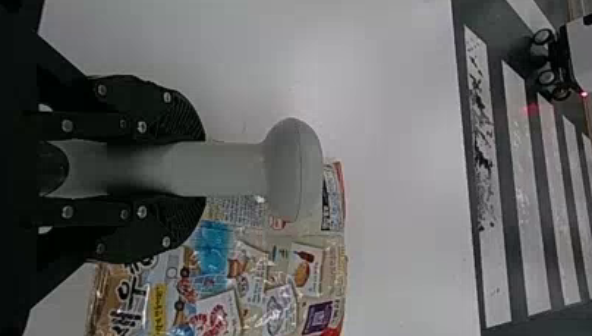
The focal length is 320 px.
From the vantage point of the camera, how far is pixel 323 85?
375 mm

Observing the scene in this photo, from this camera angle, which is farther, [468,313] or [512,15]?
[512,15]

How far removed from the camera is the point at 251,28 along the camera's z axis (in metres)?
0.327

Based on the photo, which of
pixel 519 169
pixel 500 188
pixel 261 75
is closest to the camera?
pixel 261 75

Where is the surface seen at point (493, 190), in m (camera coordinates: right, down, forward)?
(1.510, 0.168, 2.380)

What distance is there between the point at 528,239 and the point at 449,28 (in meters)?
2.820

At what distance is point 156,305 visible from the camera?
19.1 cm

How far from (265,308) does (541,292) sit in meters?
3.389

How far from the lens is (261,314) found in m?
0.233

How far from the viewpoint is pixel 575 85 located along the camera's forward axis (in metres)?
3.397

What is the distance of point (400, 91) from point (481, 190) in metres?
2.169

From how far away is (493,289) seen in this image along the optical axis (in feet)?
7.055

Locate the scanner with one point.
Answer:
[292,169]

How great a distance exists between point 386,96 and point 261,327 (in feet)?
1.131

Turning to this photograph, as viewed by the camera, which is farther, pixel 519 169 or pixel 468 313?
pixel 519 169

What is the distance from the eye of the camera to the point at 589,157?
4592 millimetres

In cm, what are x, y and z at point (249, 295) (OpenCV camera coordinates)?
(-3.3, 9.2, 22.9)

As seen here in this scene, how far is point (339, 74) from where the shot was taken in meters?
0.396
